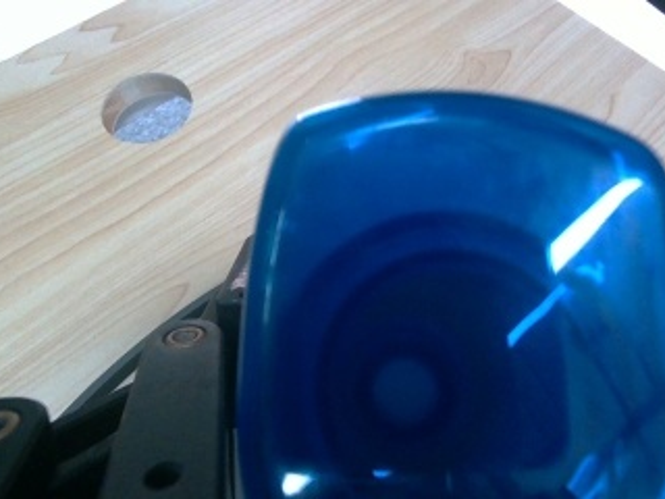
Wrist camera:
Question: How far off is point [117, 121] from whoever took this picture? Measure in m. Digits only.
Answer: 0.251

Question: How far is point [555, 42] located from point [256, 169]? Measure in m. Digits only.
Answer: 0.199

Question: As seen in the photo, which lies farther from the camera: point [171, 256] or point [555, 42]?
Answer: point [555, 42]

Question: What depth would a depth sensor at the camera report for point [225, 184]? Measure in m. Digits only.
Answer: 0.231

